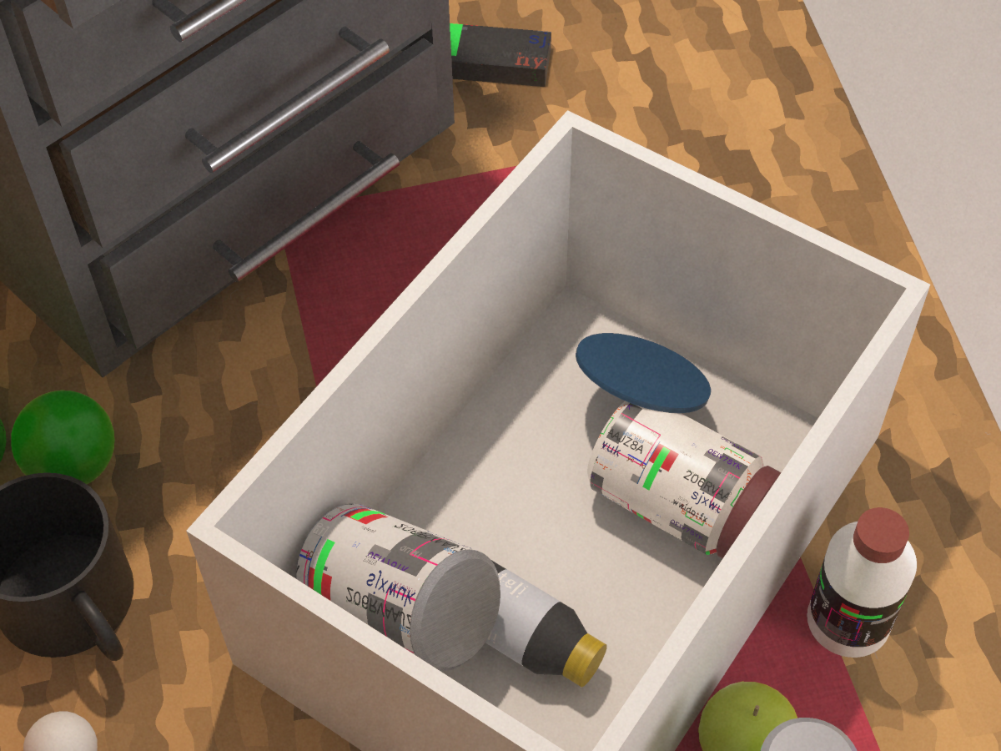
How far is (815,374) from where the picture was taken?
3.480 ft

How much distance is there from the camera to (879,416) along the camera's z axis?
104.2 cm

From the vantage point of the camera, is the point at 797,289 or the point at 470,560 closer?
the point at 470,560

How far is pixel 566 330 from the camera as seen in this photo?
1.14 metres

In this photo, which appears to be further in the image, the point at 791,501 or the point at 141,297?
the point at 141,297

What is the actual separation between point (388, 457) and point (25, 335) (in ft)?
1.01

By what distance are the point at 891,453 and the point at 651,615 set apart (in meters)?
0.21

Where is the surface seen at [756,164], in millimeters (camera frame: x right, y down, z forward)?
(200, -165, 1235)

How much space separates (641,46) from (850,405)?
1.668 feet

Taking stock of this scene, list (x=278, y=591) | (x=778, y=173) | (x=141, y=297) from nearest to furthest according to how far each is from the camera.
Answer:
(x=278, y=591), (x=141, y=297), (x=778, y=173)

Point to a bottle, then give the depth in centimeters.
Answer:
(543, 632), 95.4 centimeters

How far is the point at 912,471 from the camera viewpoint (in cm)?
107.2

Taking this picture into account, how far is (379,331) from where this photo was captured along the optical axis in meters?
0.93

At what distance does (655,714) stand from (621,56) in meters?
0.65

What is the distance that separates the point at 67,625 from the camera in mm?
970

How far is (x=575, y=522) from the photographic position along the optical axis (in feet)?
3.44

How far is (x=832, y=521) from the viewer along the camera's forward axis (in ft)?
3.45

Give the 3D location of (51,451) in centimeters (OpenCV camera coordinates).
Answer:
(-29.1, 4.9, 102.1)
